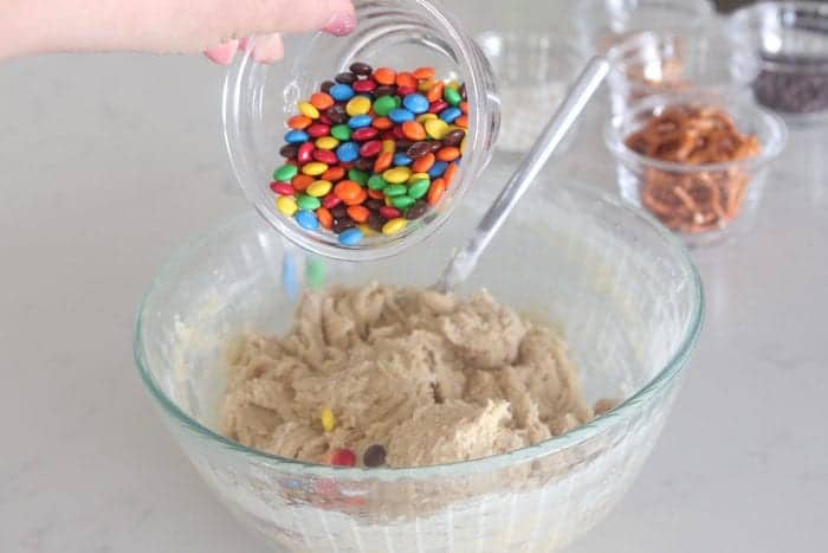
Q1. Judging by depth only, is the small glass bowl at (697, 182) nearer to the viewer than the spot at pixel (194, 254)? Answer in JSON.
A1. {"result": false}

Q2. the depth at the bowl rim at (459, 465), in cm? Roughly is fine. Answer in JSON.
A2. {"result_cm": 60}

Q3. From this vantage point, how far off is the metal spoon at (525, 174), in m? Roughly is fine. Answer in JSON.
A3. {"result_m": 0.74}

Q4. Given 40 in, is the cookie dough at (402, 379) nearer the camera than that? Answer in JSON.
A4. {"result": true}

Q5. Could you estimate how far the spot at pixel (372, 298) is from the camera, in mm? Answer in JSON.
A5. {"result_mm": 763}

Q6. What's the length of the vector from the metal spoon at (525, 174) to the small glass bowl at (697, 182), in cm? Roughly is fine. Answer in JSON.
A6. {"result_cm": 16}

